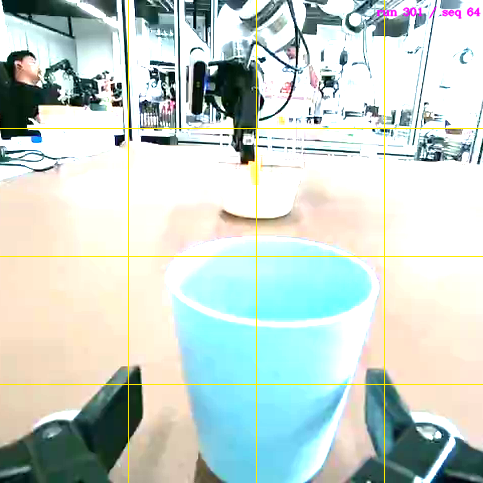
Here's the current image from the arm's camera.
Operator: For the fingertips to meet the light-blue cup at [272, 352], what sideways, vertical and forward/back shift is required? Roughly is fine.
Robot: 8 mm to the right, 24 mm up and 36 mm back
